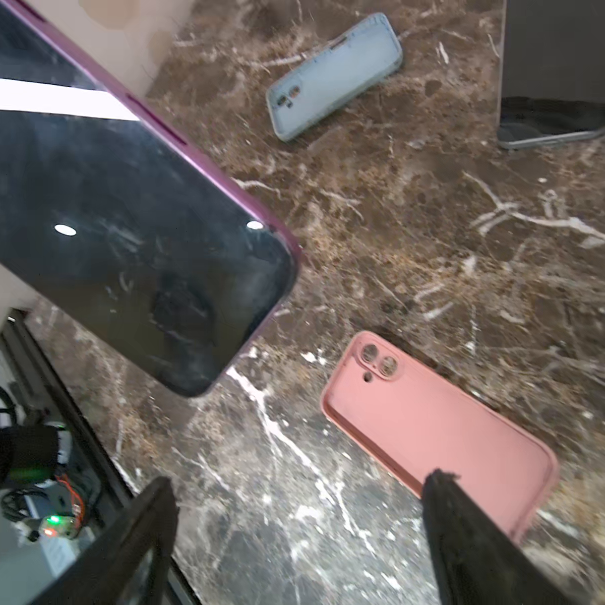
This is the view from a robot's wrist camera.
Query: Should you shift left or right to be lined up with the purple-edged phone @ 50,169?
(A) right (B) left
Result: B
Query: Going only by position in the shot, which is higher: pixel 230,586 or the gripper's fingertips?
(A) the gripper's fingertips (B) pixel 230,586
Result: A
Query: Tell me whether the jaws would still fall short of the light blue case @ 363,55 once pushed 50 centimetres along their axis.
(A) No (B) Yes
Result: A
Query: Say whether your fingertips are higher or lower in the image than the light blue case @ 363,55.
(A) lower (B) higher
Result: A
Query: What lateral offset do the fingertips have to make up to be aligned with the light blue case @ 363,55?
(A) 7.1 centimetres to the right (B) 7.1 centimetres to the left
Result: A
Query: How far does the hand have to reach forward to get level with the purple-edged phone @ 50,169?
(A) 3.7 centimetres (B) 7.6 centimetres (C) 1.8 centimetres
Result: A
